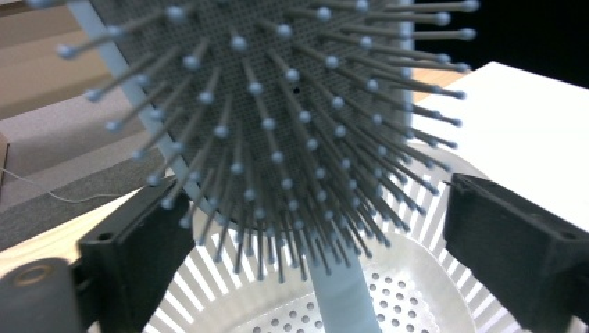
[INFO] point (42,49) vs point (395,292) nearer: Point (395,292).
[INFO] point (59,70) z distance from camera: 117.5 cm.
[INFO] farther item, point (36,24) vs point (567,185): Point (36,24).
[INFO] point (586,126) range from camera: 30.1 cm.
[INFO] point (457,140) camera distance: 30.3 cm.
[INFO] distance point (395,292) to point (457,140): 18.3 cm.
